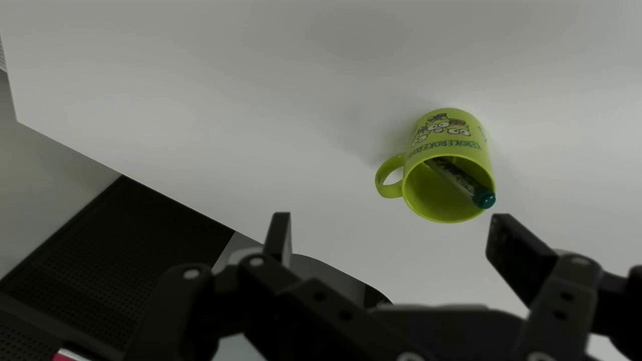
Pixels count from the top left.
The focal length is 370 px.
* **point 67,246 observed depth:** 0.829 metres
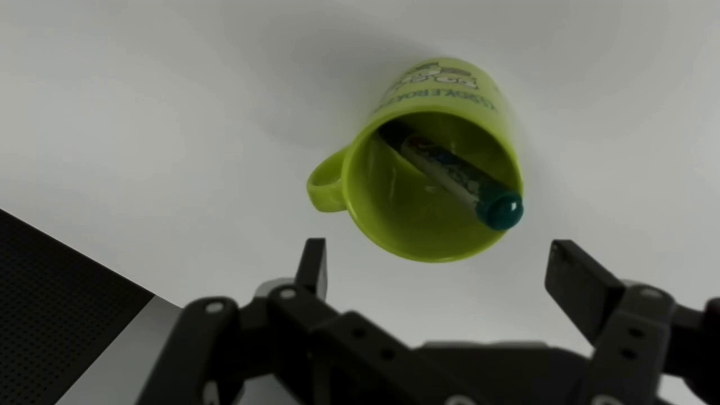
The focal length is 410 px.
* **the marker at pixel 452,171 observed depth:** 0.201 metres
